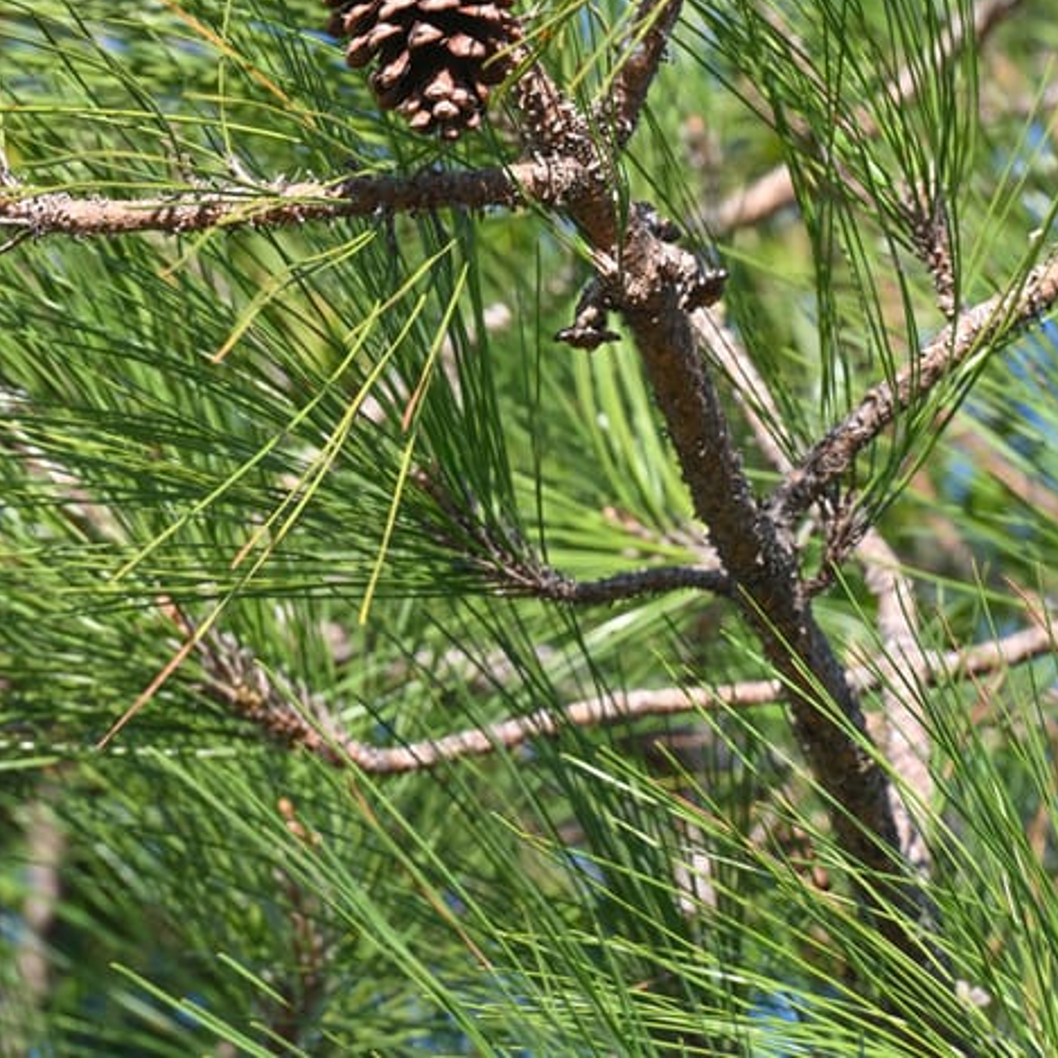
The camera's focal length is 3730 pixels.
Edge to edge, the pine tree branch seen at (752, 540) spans two centimetres.
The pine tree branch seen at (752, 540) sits one hundred eighteen centimetres from the camera.
